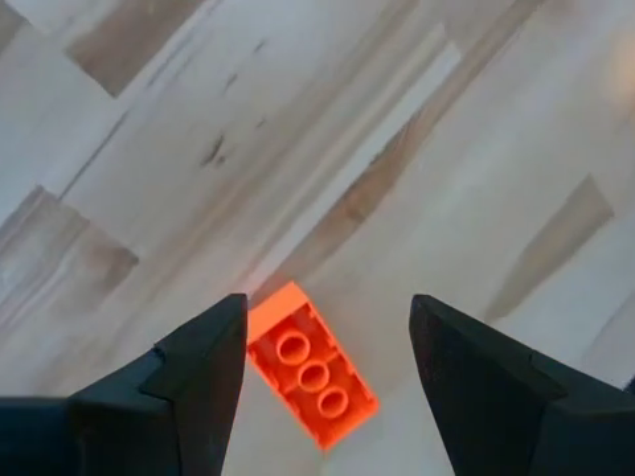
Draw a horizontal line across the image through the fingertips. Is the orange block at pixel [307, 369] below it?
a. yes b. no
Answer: a
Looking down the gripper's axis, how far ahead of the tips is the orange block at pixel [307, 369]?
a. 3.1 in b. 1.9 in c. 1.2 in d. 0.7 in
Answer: b
